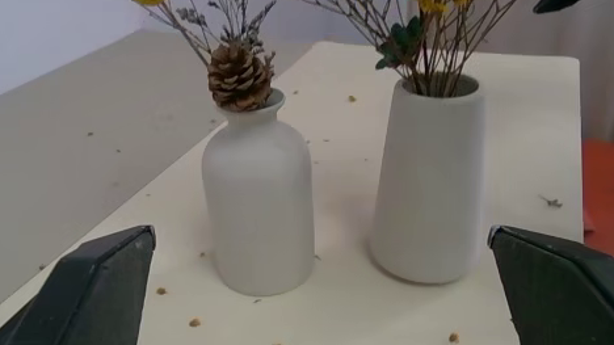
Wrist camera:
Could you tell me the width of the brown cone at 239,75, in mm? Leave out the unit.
37
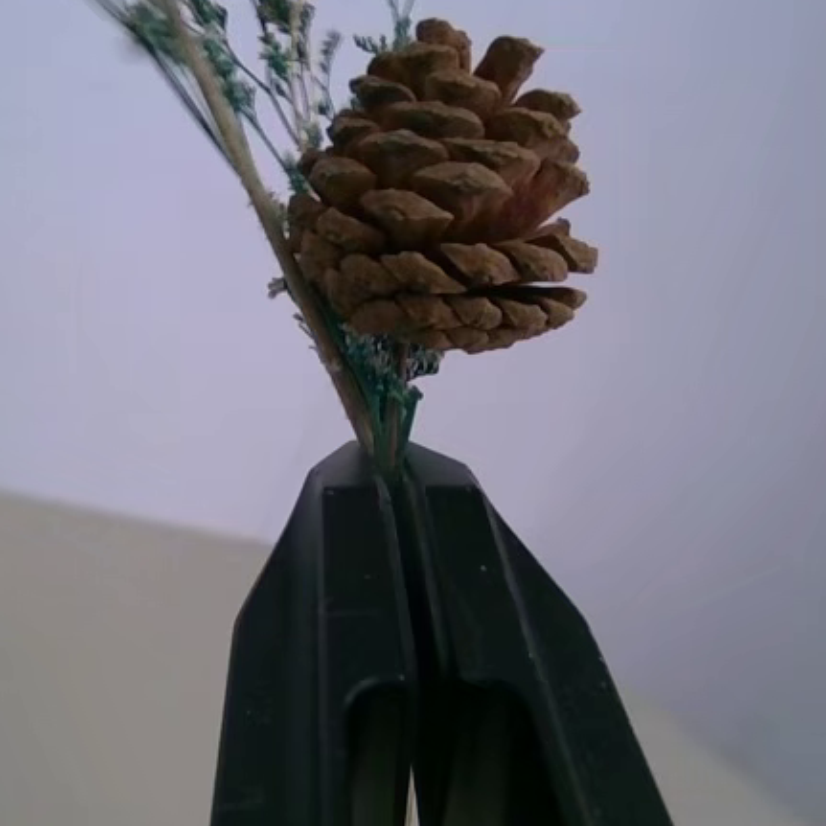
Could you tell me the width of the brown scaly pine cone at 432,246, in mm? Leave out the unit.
32
